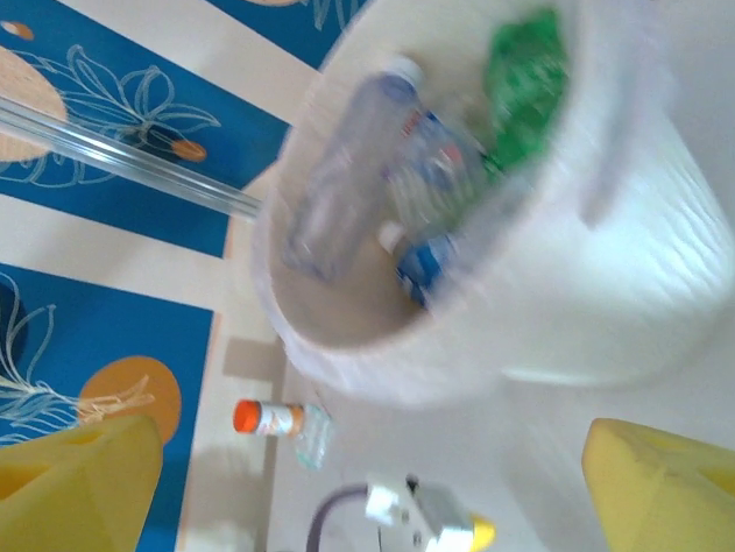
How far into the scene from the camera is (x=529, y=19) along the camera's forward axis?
11.42 inches

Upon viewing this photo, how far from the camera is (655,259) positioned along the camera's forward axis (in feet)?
0.827

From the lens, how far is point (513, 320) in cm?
20.2

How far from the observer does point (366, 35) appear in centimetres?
34.8

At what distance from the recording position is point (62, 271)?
73.0cm

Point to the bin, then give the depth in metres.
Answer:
(648, 277), 0.255 metres

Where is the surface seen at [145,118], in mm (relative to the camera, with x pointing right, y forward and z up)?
(-363, 741, 258)

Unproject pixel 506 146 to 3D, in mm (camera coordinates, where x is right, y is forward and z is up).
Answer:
(78, 256, 73)

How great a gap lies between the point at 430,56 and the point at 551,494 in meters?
0.406

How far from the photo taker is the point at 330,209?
12.87 inches

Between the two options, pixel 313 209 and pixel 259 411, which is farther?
pixel 259 411

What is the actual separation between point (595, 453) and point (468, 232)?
11.3 cm

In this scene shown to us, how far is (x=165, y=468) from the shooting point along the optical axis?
0.756 m

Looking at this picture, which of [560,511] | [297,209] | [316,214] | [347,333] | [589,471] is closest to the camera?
[589,471]

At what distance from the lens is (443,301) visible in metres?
0.194

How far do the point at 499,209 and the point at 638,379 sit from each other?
289mm

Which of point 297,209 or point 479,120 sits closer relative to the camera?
point 479,120

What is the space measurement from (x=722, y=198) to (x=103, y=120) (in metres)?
0.844
